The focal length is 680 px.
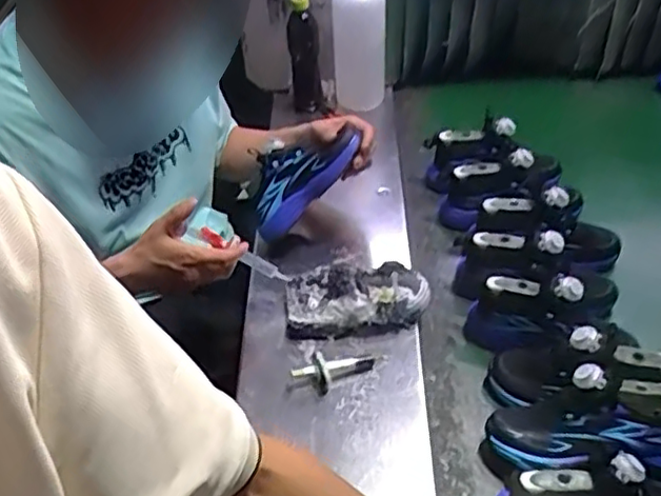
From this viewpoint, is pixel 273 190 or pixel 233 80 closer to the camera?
pixel 273 190

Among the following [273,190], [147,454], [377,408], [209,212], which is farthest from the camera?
[209,212]

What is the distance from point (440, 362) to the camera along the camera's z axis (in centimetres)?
92.4

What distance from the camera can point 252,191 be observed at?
105.6 cm

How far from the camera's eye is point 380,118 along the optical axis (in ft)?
4.437

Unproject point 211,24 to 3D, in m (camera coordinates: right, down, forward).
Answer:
(-0.221, -0.411, 1.265)

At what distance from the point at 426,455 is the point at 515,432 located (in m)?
0.103

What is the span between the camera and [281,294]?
96.1cm

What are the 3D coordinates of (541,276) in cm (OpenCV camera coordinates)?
(26.3, 3.6, 86.6)

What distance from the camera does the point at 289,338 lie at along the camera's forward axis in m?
0.927

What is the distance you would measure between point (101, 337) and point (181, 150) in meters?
0.827

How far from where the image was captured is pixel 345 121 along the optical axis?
1.041 meters

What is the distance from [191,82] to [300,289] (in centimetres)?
49.1

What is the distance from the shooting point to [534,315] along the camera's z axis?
87.9cm

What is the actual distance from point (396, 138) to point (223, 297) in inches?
18.55

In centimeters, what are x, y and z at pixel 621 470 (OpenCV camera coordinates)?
(28.4, 21.7, 67.2)

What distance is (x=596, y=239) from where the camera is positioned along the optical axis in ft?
3.243

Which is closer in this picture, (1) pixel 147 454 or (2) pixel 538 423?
(1) pixel 147 454

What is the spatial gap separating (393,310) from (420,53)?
0.795 metres

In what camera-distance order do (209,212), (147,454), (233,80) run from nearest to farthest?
(147,454) → (209,212) → (233,80)

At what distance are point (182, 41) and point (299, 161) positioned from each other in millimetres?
413

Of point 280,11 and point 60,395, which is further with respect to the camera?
point 280,11

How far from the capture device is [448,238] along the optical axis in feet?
3.434
